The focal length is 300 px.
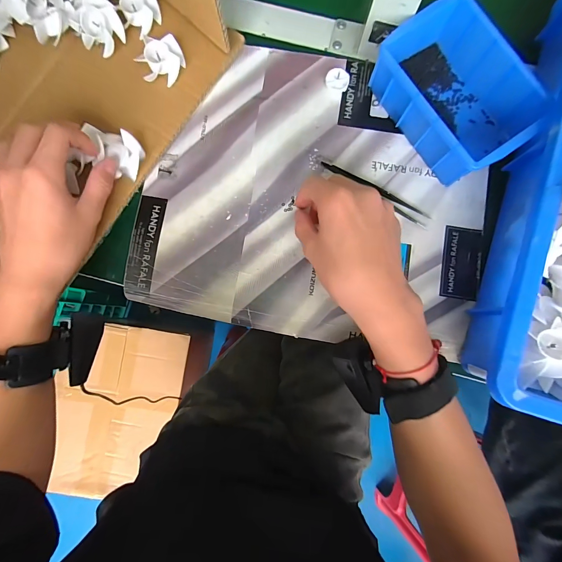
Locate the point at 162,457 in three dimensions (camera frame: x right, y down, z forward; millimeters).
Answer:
(-156, 232, 387)

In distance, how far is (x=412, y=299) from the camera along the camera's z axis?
8.87 inches

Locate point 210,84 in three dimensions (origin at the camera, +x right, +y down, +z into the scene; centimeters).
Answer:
(-7.5, -20.5, 32.2)

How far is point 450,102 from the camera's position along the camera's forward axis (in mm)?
319

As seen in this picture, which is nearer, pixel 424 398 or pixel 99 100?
pixel 424 398

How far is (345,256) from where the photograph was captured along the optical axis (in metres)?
0.224

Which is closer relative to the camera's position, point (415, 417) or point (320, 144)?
point (415, 417)

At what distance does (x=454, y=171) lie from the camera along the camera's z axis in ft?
0.946

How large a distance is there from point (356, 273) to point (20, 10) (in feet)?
1.317

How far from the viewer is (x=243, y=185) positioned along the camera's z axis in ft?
1.033

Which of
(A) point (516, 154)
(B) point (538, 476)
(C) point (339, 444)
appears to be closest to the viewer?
(A) point (516, 154)

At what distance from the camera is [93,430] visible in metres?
0.701

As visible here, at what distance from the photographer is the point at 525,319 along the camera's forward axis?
222 millimetres

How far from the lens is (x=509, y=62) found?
280 mm

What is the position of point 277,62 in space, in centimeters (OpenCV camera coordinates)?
(-0.4, -23.4, 33.1)

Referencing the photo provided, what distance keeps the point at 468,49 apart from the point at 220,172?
26.9 cm

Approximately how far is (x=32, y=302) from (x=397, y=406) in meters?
0.298

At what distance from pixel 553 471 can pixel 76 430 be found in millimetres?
945

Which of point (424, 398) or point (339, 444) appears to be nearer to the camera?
point (424, 398)

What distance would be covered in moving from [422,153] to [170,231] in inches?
10.46

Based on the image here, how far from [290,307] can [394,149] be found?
0.197 meters

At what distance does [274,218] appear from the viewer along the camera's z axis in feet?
1.019

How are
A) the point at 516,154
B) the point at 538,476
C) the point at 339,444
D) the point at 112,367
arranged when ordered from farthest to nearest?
1. the point at 112,367
2. the point at 538,476
3. the point at 339,444
4. the point at 516,154
